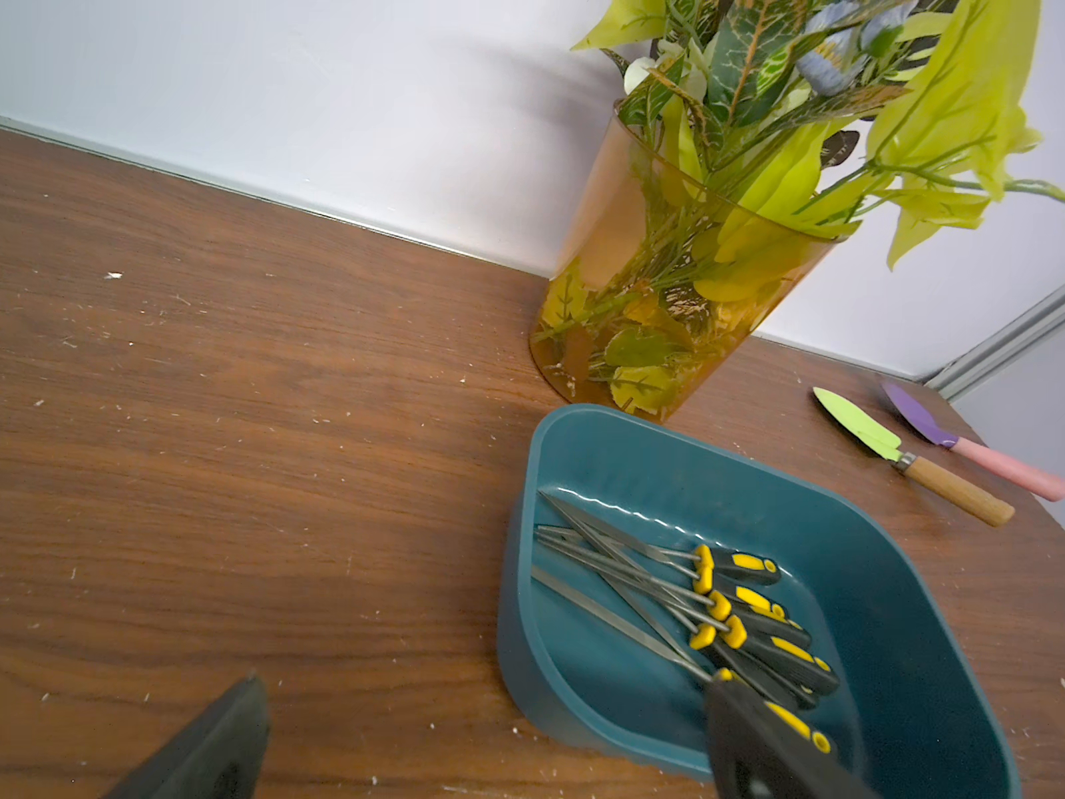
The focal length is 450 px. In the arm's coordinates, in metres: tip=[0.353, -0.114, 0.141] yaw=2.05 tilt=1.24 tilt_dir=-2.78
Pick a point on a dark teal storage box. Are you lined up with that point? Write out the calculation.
Dark teal storage box: at (907, 720)
Spot straight below the gripper: (384, 778)
Gap right in the picture ~ 0.271 m
Gap up in the picture ~ 0.031 m
Picture right, in the arm's axes = (cos(yaw), sin(yaw)) = (cos(2.05), sin(2.05)) = (-0.461, 0.887)
Picture up, in the arm's axes = (-sin(yaw), cos(yaw)) = (-0.887, -0.461)
Move = gap right * picture right + gap up * picture up = 0.271 * (-0.461, 0.887) + 0.031 * (-0.887, -0.461) = (-0.152, 0.226) m
Goal = tip + move = (0.353, -0.114) + (-0.152, 0.226) = (0.201, 0.112) m
Length of the move = sqrt((-0.152)**2 + 0.226**2) = 0.272 m
Lined up (within 0.02 m)? 0.272 >= 0.02, so no
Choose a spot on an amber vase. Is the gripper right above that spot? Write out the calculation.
Amber vase: at (676, 267)
Spot straight below the gripper: (384, 778)
Gap right in the picture ~ 0.130 m
Gap up in the picture ~ 0.238 m
Picture right, in the arm's axes = (cos(yaw), sin(yaw)) = (cos(2.05), sin(2.05)) = (-0.461, 0.887)
Picture up, in the arm's axes = (-sin(yaw), cos(yaw)) = (-0.887, -0.461)
Move = gap right * picture right + gap up * picture up = 0.130 * (-0.461, 0.887) + 0.238 * (-0.887, -0.461) = (-0.271, 0.006) m
Goal = tip + move = (0.353, -0.114) + (-0.271, 0.006) = (0.082, -0.108) m
Length of the move = sqrt((-0.271)**2 + 0.006**2) = 0.271 m
Lined up (within 0.02 m)? 0.271 >= 0.02, so no
